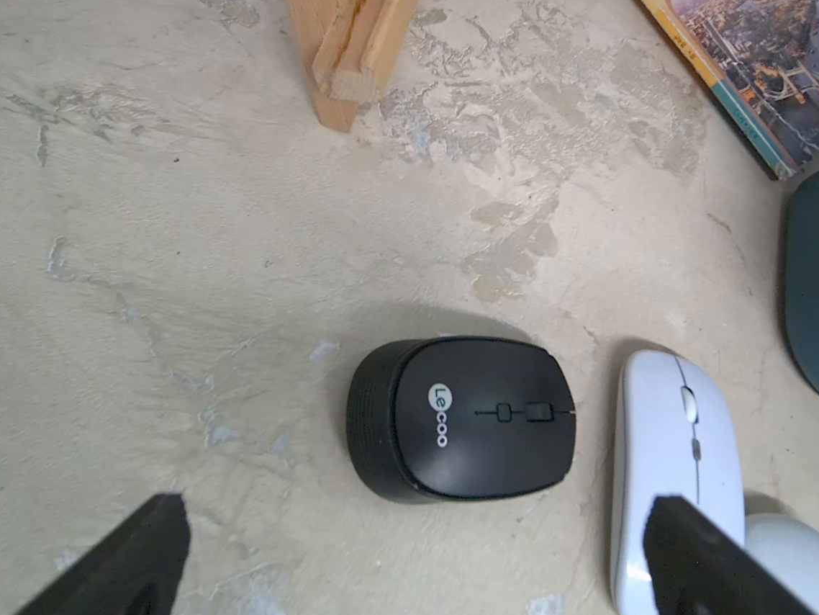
Tell me whether the black mouse at <465, 415> is left or right of the end effector.
right

how far ahead of the gripper tips is the black mouse at <465, 415> along its axis
In m, please. Round it. Leave out the unit.
0.07

